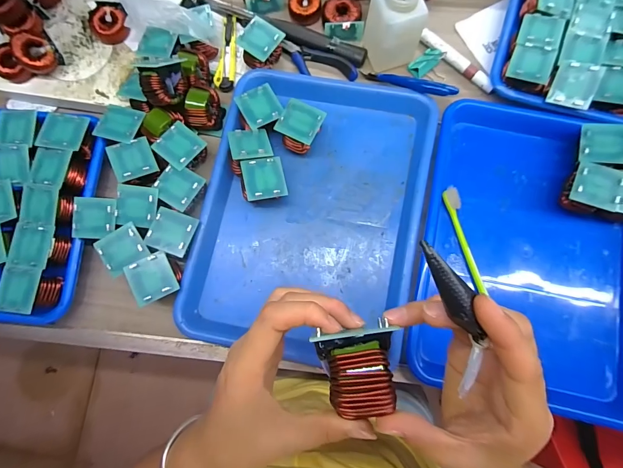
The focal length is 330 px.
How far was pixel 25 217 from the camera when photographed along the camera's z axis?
0.363m

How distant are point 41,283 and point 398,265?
1.277 feet

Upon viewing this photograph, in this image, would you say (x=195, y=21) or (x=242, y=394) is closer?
(x=242, y=394)

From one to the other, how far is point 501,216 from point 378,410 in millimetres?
324

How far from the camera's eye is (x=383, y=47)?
1.294 ft

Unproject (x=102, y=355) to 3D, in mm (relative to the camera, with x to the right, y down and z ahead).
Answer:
(-693, 401, 1091)

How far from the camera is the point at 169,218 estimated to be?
360 millimetres

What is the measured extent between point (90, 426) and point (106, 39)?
118.6 centimetres

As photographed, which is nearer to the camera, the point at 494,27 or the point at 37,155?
the point at 37,155

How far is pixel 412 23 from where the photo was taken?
37.6 centimetres

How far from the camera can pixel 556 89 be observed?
1.253ft

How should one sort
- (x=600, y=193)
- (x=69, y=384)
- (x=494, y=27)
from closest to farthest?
(x=600, y=193)
(x=494, y=27)
(x=69, y=384)

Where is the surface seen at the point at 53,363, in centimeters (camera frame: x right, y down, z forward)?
(-86.4, 43.6, 110.3)

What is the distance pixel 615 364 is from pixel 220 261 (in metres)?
0.452

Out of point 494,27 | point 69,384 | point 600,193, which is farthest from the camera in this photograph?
point 69,384

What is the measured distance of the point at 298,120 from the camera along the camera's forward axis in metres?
0.377

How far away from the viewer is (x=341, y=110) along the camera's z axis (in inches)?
16.71

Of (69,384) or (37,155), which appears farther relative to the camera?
(69,384)

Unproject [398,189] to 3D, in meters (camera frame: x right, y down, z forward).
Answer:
(0.104, -0.053, 0.394)

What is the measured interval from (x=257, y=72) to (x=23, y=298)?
14.35 inches

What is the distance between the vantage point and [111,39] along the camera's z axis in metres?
0.411

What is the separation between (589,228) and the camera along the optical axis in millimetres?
388

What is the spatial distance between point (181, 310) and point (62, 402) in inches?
43.39
